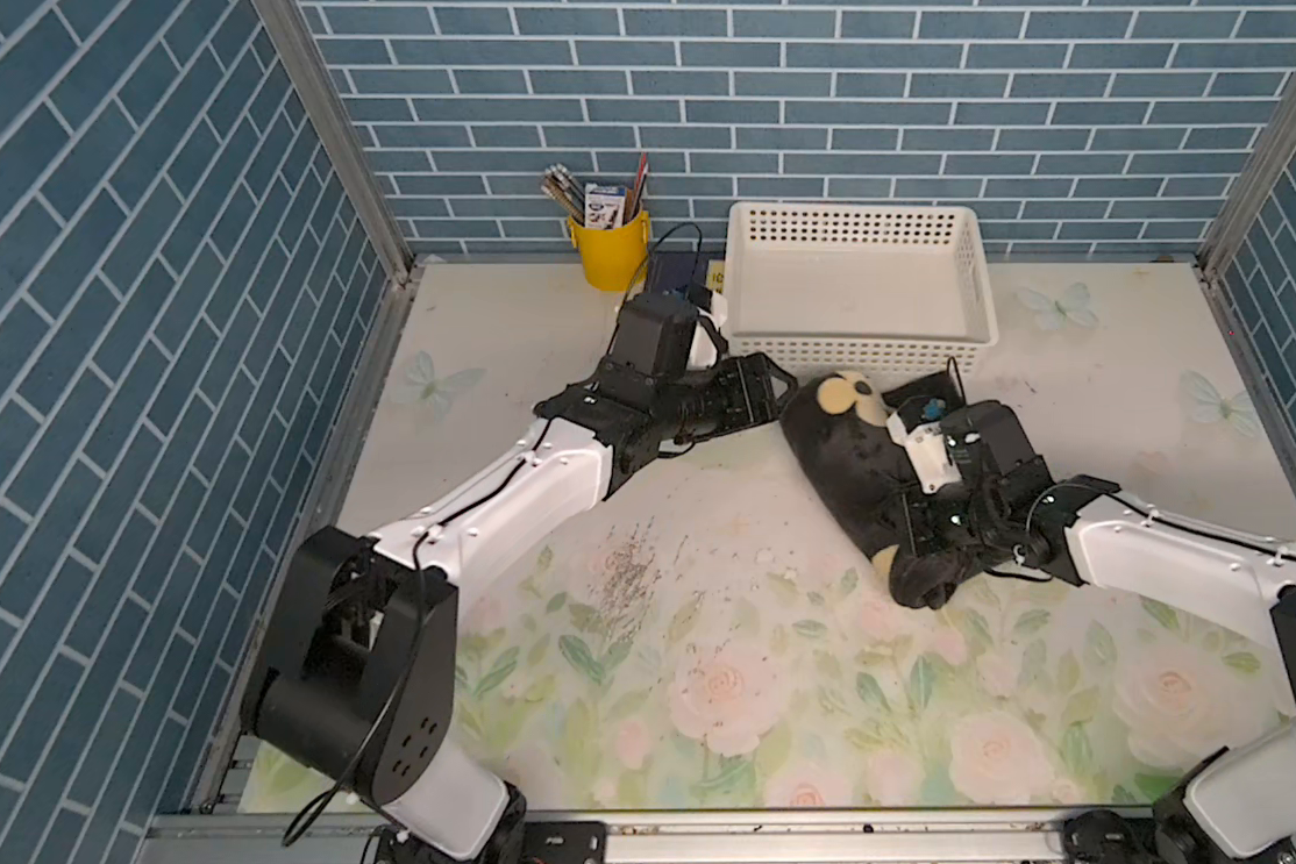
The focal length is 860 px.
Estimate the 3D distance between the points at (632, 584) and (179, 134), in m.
0.625
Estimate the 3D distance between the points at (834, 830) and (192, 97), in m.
0.925
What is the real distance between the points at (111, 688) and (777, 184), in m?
0.874
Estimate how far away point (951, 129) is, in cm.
109.7
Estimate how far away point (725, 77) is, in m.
1.037
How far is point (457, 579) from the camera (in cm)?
47.6
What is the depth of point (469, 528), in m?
0.507
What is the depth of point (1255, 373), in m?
1.173
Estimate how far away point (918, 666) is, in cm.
86.6
